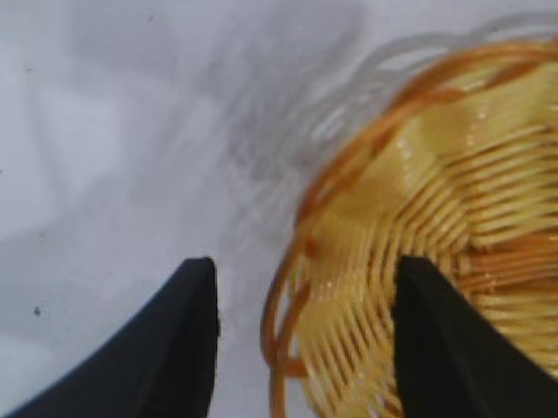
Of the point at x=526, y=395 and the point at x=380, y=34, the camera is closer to the point at x=526, y=395.
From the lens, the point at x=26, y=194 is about 0.182 m away.
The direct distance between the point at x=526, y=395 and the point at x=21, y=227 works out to 0.144 m.
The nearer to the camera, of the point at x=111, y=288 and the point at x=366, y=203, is the point at x=366, y=203.
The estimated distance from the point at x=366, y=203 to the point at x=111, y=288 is 0.080 m.
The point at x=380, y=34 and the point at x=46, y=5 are 0.082 m apart.
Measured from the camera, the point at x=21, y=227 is 0.184 m away.
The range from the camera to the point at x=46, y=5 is 0.165 m.
